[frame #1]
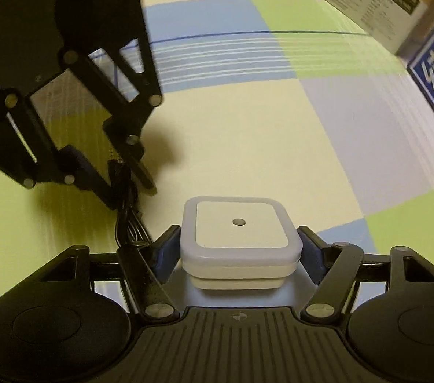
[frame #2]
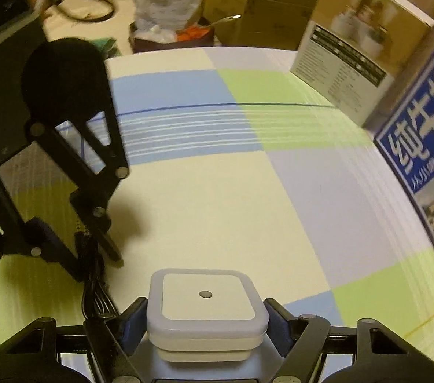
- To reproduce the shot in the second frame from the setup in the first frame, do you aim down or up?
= up
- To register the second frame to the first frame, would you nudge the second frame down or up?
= up
